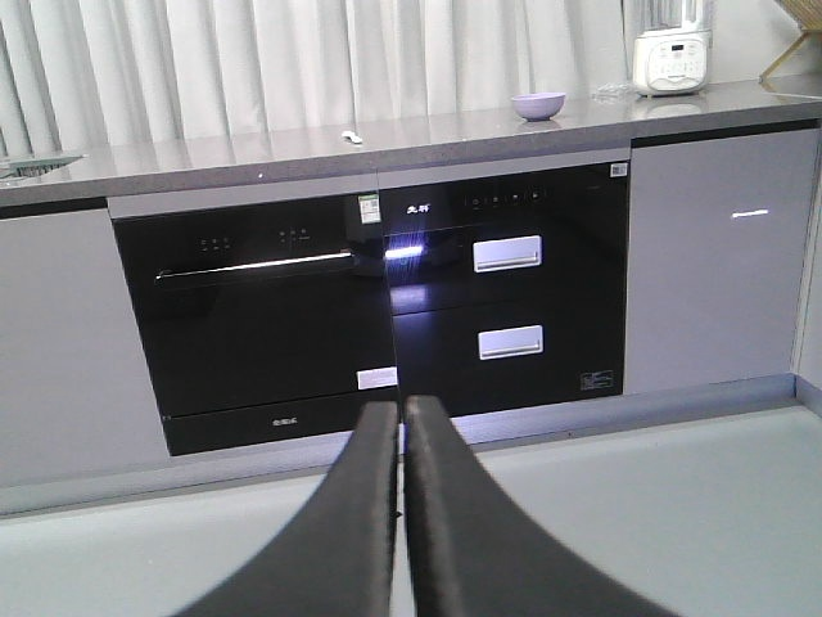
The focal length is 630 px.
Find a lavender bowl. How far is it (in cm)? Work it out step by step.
Location: (537, 106)
Opposite edges: (513, 107), (561, 107)
Span in the image = 561 - 513 = 48 px
Actual span ≈ 11.8 cm
Distance = focal length * actual span / span in the image = 630 * 11.8 / 48 = 154.9 cm
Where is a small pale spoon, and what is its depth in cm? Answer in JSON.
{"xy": [351, 136], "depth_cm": 158.9}
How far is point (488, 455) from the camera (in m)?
1.663
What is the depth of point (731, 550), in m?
1.292
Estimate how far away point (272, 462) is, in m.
1.662
